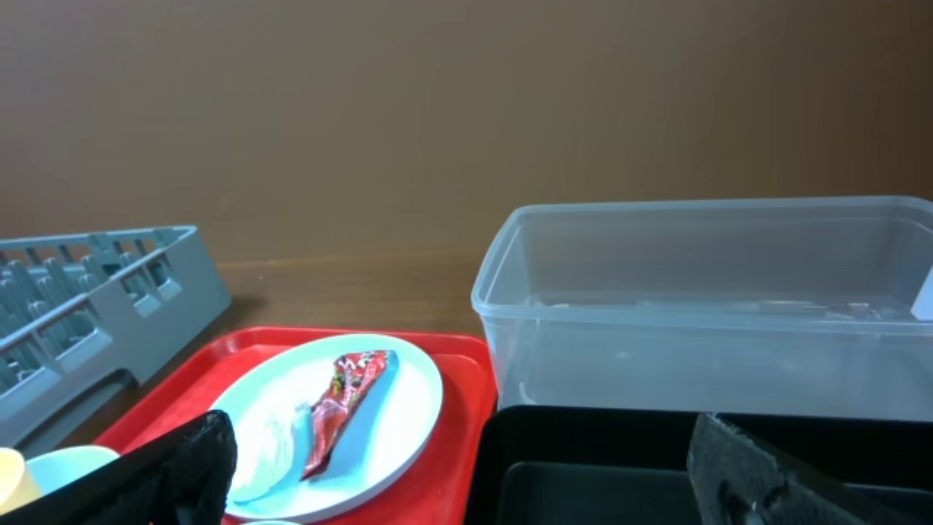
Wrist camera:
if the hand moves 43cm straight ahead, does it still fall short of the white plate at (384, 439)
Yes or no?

No

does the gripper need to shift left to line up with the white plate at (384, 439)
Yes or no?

Yes

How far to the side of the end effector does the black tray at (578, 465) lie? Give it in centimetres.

7.3cm to the right

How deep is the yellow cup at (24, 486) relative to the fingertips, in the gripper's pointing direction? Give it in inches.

3.7in

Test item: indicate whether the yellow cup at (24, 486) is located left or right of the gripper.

Left

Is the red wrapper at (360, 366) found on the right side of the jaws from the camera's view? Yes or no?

No

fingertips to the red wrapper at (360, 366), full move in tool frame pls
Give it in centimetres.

8.8cm to the left / 17.8cm down / 25.7cm forward

